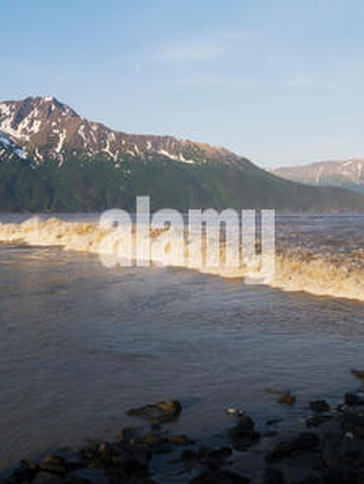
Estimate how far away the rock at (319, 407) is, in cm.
639.8
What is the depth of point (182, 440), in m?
5.402
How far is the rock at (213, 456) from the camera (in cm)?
505.9
